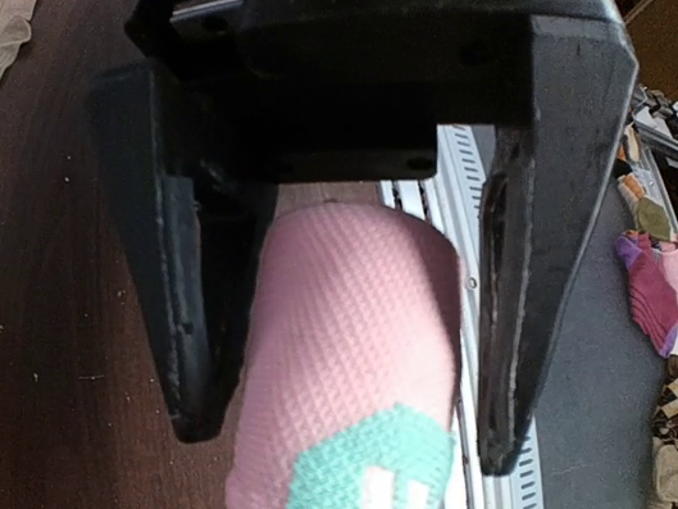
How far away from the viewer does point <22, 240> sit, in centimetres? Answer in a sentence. The depth of point <22, 240> is 27.6cm.
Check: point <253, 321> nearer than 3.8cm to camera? no
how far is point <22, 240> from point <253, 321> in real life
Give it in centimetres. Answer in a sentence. The segment joining point <253, 321> and point <22, 240> has a length of 30.5cm.
